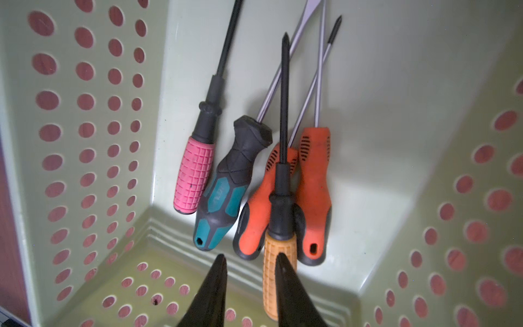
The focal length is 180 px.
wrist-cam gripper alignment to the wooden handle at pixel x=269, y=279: Right by 1 cm and down by 2 cm
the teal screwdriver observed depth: 12 cm
